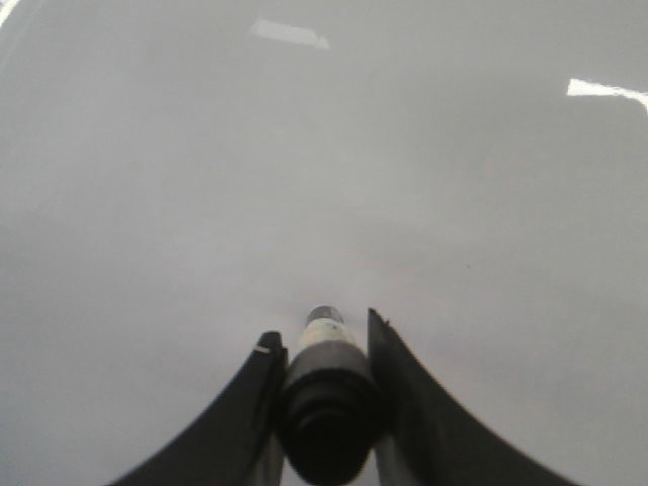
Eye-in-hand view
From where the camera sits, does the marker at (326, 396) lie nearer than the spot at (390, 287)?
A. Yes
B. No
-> A.
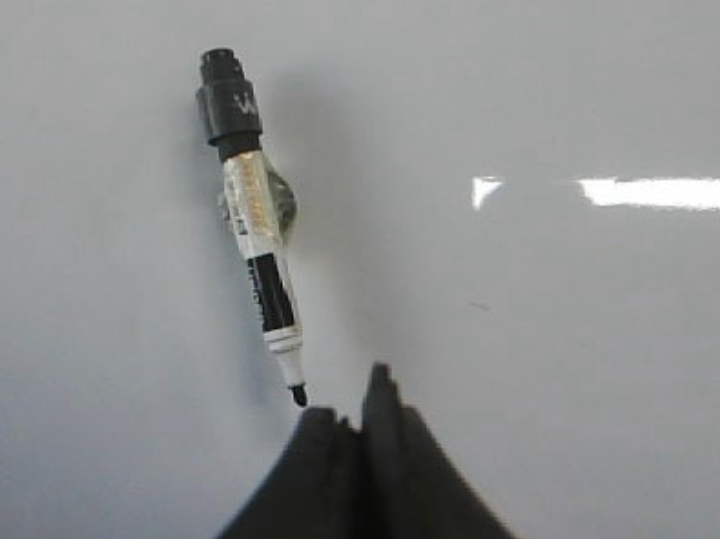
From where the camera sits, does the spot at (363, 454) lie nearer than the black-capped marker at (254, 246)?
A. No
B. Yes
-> B.
